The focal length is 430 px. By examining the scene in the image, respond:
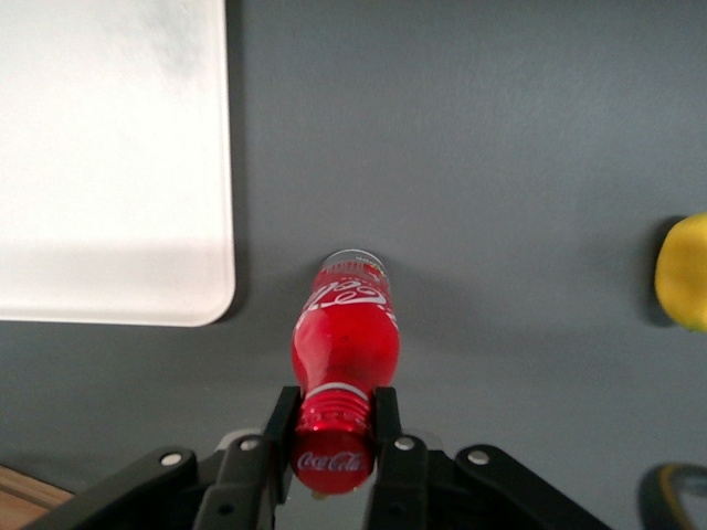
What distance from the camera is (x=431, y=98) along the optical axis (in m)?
0.287

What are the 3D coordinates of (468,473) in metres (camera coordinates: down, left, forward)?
(0.049, -0.026, 0.099)

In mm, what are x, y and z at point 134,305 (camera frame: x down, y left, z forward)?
(30, 170, 320)

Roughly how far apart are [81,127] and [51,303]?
0.440 feet

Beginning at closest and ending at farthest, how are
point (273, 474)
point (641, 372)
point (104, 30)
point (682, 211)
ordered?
point (273, 474)
point (104, 30)
point (682, 211)
point (641, 372)

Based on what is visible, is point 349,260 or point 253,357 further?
point 253,357

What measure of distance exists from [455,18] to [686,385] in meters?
0.329

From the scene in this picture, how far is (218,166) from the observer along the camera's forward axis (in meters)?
0.296

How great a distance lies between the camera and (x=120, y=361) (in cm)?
33.3

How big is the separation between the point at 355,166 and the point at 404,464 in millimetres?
230

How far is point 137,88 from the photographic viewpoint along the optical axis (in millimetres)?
285

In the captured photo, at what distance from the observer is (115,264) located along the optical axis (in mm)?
313

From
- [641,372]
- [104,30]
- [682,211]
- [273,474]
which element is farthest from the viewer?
[641,372]

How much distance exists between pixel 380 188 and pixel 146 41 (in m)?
0.183

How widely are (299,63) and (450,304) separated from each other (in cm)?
20.0

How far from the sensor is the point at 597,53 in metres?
0.279

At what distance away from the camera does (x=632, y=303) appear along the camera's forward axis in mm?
319

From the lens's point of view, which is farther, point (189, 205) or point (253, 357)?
point (253, 357)

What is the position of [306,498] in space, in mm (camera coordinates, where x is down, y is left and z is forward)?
(199, 45, 361)

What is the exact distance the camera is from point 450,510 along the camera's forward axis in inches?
3.83

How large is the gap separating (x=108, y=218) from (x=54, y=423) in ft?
0.599

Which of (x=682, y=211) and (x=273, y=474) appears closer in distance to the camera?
(x=273, y=474)

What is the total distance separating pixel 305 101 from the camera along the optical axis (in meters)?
0.288
